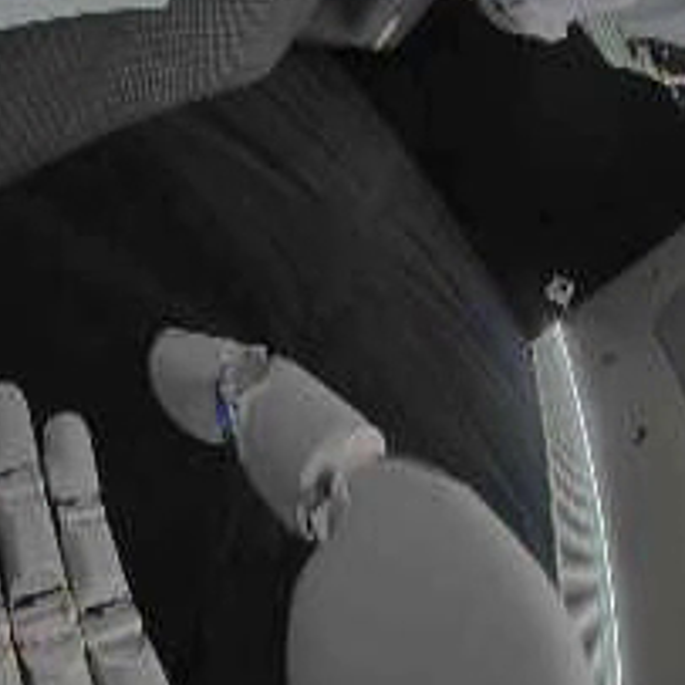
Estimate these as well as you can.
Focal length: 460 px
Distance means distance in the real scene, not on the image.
<question>What is the direct line distance between the spot at (8, 45) and the spot at (15, 38)?</question>
<answer>About 5 mm.</answer>
<question>Distance from the spot at (45, 38) to the spot at (5, 153)?</question>
<answer>About 77 mm.</answer>
<question>The spot at (5, 153) and the spot at (15, 38): which is further from the camera?</question>
<answer>The spot at (5, 153).</answer>
<question>is the spot at (123, 28) closer than 600 mm to the camera
Yes or no?</question>
<answer>Yes.</answer>
<question>How far does the camera sit from the spot at (1, 167)?</question>
<answer>About 260 mm.</answer>
<question>Length of the straight line joining the spot at (123, 28) and the spot at (1, 167)?</question>
<answer>About 122 mm.</answer>
<question>which is deeper the spot at (8, 45) or the spot at (45, 96)</question>
<answer>The spot at (45, 96).</answer>
